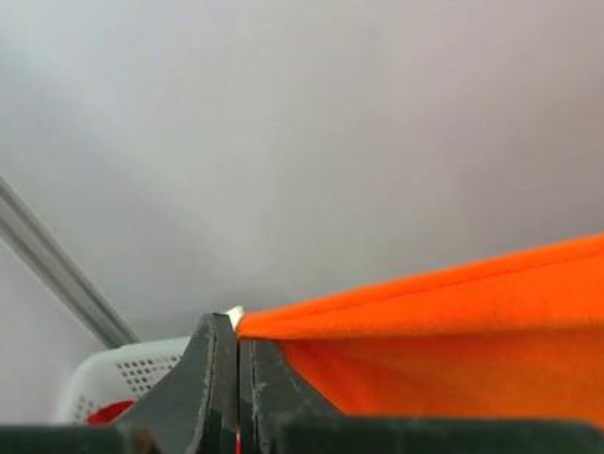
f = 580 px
Question: Give me the depth of the point at (75, 174). (Unit: cm)
Answer: 54.2 centimetres

Question: From the camera's point of view, is the point at (103, 194) or the point at (246, 328) farther away?
Answer: the point at (103, 194)

Question: Does the gap between the lens and the point at (463, 323) exceed 30 centimetres? Write 1 for yes and 0 for no.
Answer: 0

Question: In the actual world, the point at (75, 174) is how far from the point at (256, 301) in cm?
Answer: 26.3 centimetres

